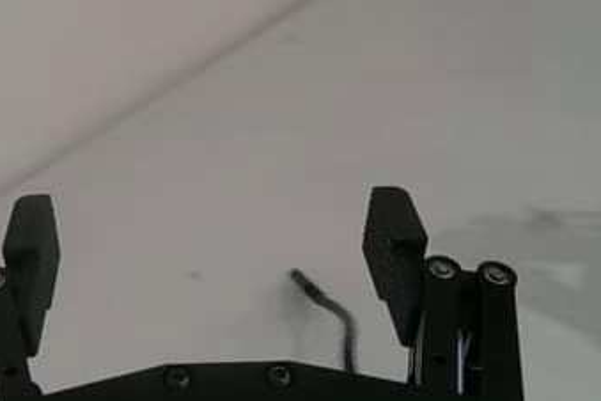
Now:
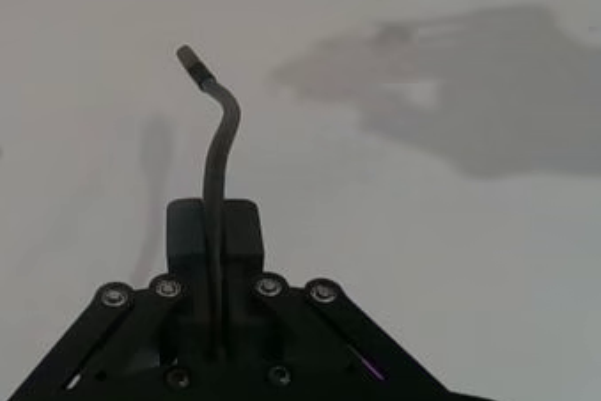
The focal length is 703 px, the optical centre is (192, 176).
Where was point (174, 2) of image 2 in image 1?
[350, 170]
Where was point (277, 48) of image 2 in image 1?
[438, 219]
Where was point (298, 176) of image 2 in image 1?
hidden
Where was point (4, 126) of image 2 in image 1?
[200, 253]
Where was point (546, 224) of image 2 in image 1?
out of view
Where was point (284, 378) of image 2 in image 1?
on the gripper
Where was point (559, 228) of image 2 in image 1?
out of view
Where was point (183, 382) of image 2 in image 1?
on the gripper
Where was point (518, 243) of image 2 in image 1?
out of view
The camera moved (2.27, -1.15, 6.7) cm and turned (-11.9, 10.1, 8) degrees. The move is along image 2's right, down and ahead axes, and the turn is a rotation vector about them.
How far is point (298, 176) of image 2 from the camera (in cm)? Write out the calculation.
Same point in image 1: hidden, so can't triangulate
Depth by eye: about 27.0 cm
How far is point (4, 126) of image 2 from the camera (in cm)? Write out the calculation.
Same point in image 1: (200, 253)
Lens distortion: small
With the camera's turn undone = (200, 253) rotated by (11.9, -10.1, -8) degrees = (76, 114)
Disparity in x = 76 - 4 = 72 px
Pixels from centre = 76 - 192 = -116 px
Depth = (focal length * move right - pixels from centre * move ahead) / disparity = (703 * 2.27 - (-116) * 6.7) / 72 = (1595.81 - (-777.2)) / 72 = 2373.01 / 72 = 33.0 cm
